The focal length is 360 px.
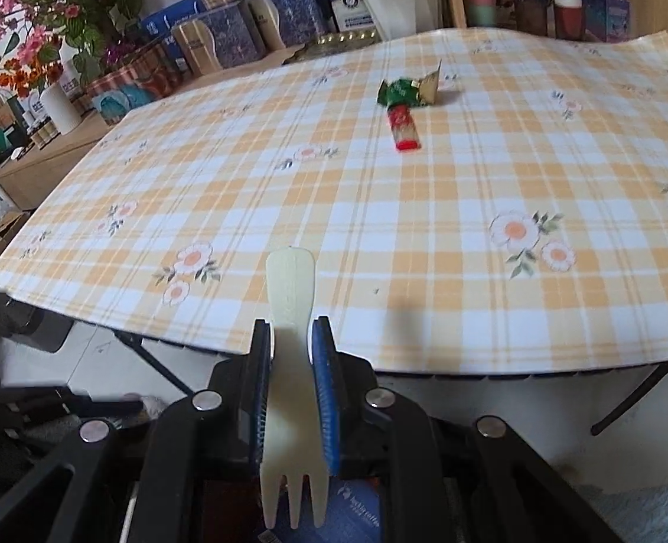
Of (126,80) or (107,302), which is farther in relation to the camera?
(126,80)

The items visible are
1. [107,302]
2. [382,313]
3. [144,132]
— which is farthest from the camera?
[144,132]

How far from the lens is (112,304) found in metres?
0.29

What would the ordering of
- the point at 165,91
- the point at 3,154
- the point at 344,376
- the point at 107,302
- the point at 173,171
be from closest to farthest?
the point at 344,376 < the point at 107,302 < the point at 173,171 < the point at 165,91 < the point at 3,154

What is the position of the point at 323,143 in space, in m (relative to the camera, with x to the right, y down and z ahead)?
(-0.009, -0.138, 0.378)

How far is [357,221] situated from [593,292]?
19.0 centimetres

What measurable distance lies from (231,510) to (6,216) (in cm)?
121.2

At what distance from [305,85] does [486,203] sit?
372mm

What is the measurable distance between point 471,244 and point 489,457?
0.21 m

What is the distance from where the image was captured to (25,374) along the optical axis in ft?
2.93

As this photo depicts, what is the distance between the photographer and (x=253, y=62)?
30.91 inches

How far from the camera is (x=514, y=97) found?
36.3 centimetres

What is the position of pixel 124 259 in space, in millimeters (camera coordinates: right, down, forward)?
(-216, -9, 333)

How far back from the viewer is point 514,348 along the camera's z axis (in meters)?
0.19

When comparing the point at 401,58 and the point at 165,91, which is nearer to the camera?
the point at 401,58

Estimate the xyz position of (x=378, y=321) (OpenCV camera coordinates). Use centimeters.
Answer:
(2.9, 3.1, 22.9)

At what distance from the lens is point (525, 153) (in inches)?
11.65

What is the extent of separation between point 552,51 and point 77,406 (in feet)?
2.44

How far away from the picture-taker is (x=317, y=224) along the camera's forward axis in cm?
29.8

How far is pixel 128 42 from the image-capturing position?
84.1 centimetres

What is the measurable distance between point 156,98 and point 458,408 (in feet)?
3.26

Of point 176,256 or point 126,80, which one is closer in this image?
point 176,256

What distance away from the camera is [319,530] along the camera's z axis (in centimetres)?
33.8
